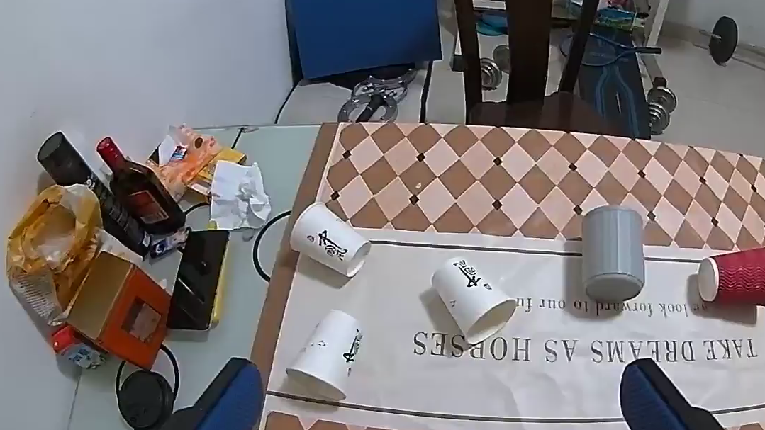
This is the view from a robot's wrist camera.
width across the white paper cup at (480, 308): 6 cm
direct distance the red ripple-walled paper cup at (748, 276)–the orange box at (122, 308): 82 cm
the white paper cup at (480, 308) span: 11 cm
